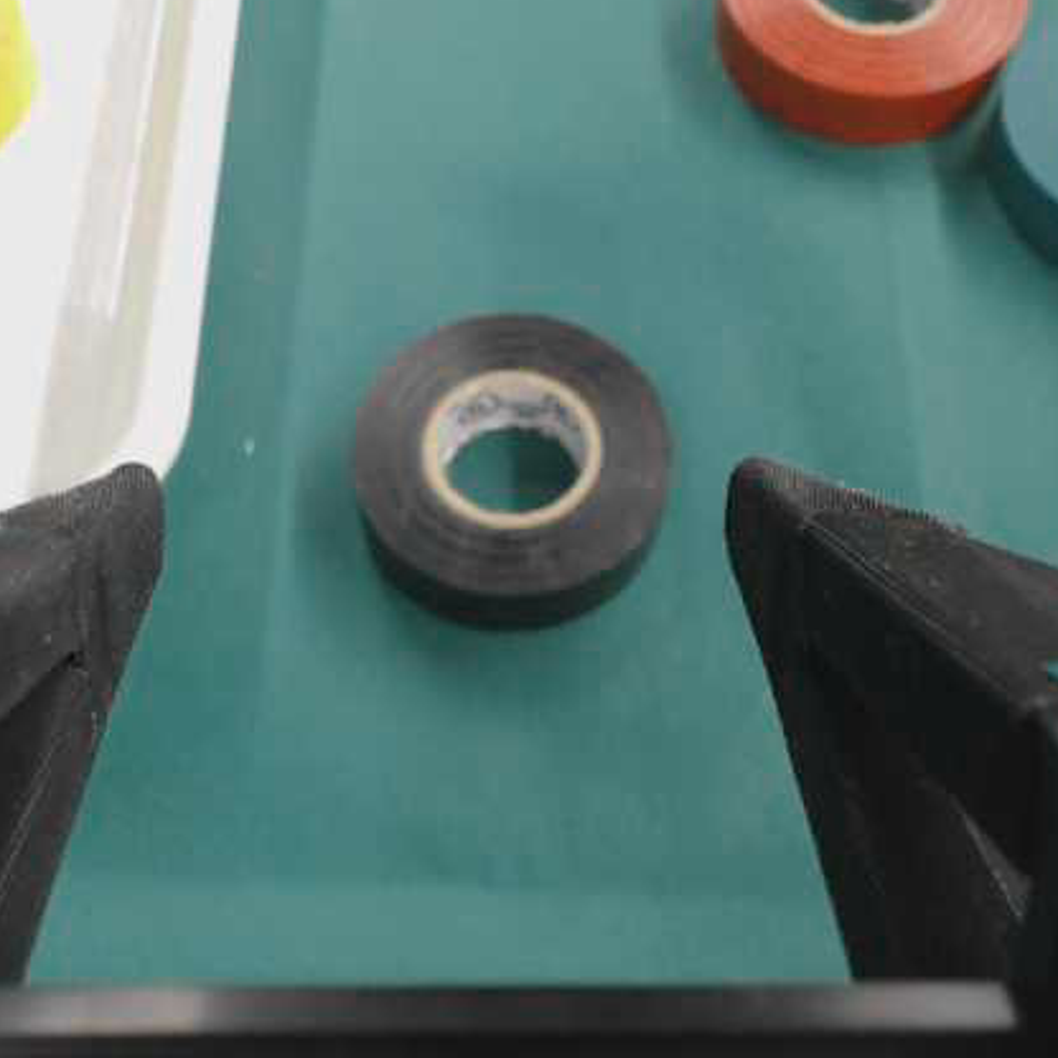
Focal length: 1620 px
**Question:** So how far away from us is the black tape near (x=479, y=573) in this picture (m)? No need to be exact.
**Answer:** around 0.32m

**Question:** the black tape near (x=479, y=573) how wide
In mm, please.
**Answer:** around 64mm

